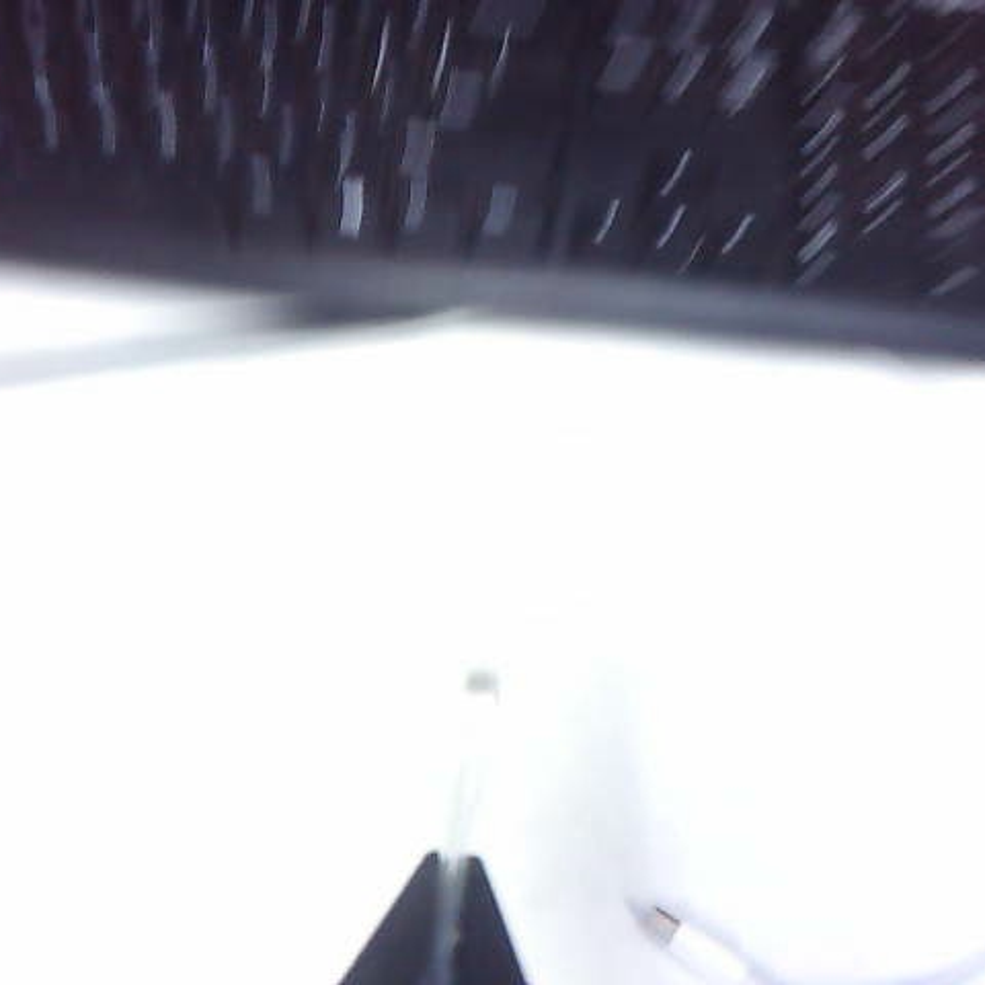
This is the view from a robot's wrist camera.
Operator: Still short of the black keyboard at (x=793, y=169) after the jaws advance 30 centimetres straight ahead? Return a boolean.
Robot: False
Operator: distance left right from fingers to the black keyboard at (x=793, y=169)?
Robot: 81 millimetres to the right.
